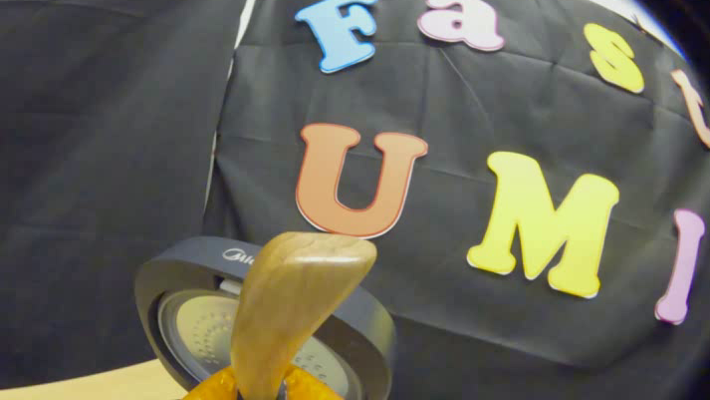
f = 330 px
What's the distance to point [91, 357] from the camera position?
Maybe 29.0in.
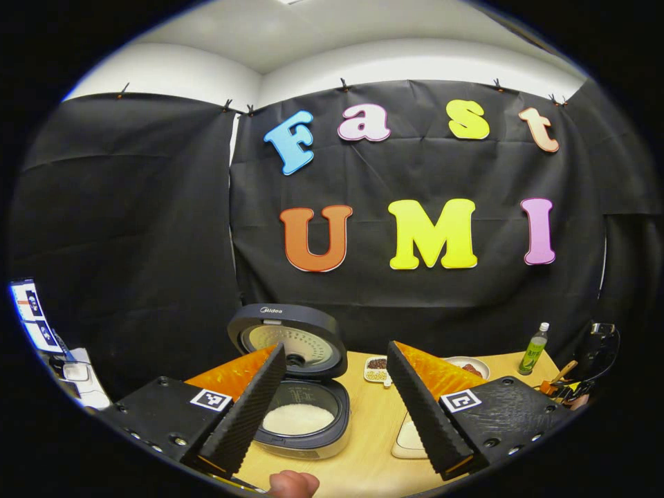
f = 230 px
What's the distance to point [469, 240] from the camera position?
Maybe 28.0in.
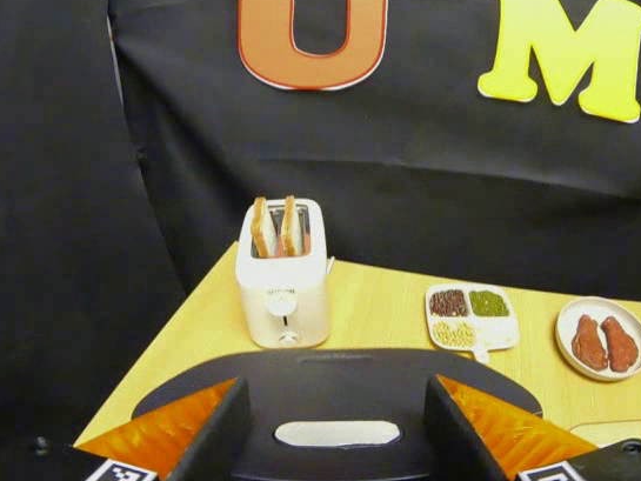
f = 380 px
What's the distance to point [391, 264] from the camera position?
Maybe 30.9in.
